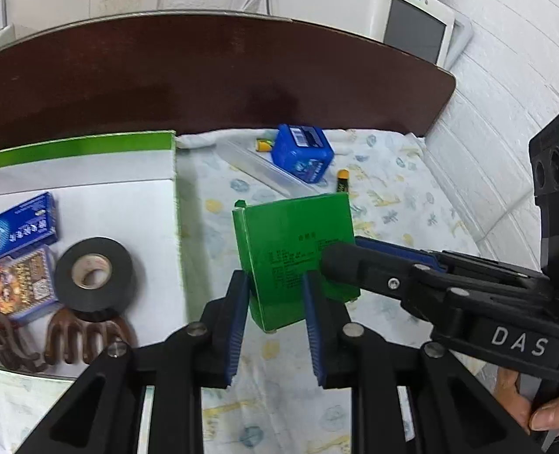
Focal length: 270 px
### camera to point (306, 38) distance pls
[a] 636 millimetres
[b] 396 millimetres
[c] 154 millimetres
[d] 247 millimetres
d

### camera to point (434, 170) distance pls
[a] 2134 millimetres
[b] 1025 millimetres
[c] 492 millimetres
c

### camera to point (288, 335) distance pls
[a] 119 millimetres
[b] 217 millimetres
b

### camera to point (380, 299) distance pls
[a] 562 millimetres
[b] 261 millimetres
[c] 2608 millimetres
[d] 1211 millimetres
b

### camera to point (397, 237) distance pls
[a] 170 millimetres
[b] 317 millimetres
b

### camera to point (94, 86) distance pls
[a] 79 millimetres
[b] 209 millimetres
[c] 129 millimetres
b

